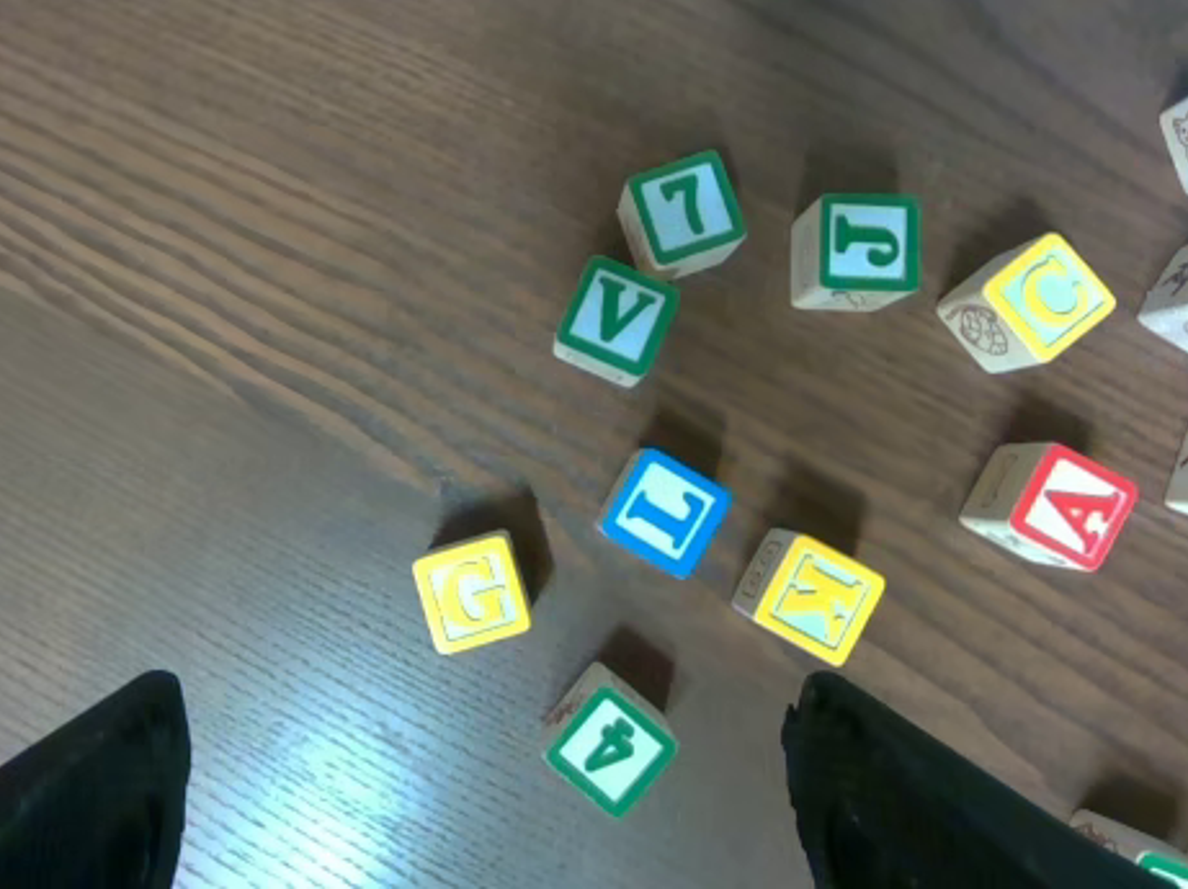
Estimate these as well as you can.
A gripper closing on the yellow block near column 470, row 591 needs an opening of about 3.1 centimetres.
The estimated depth of the cube near column 1050, row 503 from the camera is 24.6 centimetres.
